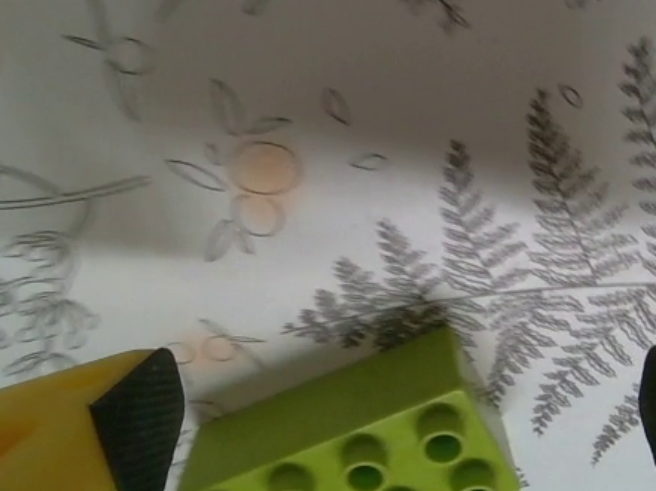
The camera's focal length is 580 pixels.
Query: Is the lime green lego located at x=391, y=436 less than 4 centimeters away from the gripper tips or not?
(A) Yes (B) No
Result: A
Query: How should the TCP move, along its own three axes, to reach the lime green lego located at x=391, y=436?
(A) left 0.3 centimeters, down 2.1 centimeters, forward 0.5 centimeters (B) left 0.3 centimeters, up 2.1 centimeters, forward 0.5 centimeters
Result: A
